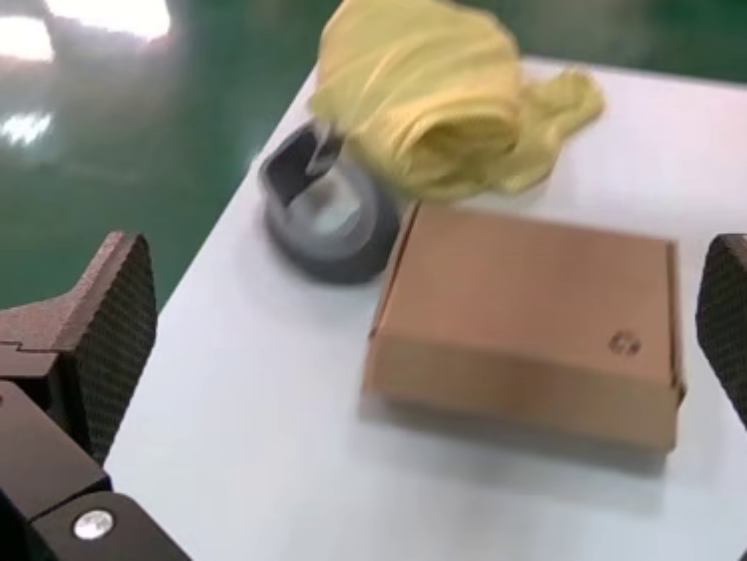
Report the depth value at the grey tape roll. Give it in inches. Around 31.8 in
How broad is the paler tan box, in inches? Around 9.2 in
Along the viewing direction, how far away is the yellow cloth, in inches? Around 36.2 in
